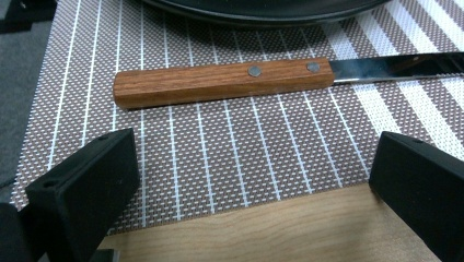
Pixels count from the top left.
### How long is the wooden handle seen at (147, 88) from one end to the other?
[A] 5.9 in
[B] 3.8 in
[C] 1.5 in
[D] 2.4 in
B

